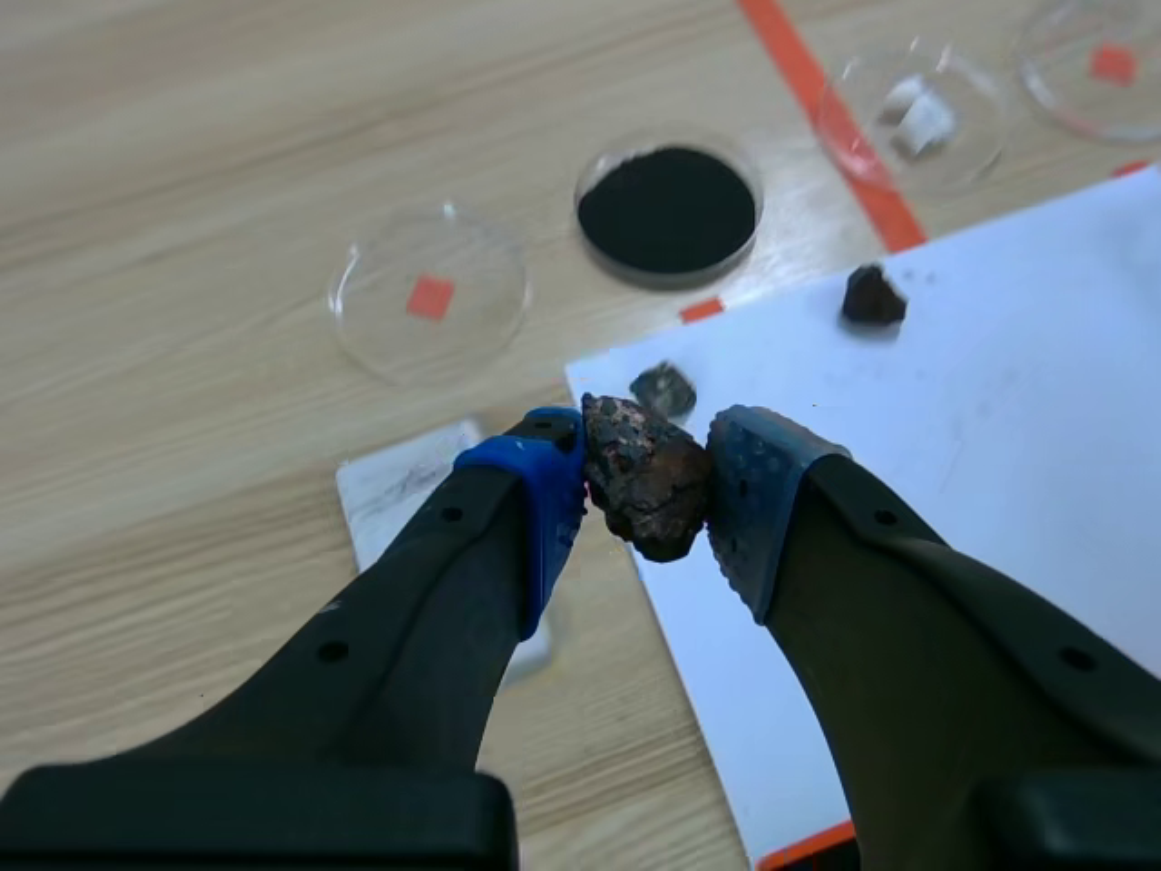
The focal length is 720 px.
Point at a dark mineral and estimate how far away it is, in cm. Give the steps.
Location: (646, 472)
Edge pixels: (646, 411), (646, 557)
Size in the image = 557 - 411 = 146 px
Real size ≈ 2.8 cm
Distance from the camera = focal length × real size / size in the image = 720 × 2.8 / 146 = 13.8 cm
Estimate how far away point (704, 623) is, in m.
0.272
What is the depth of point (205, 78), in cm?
39.5
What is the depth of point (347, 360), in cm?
32.4
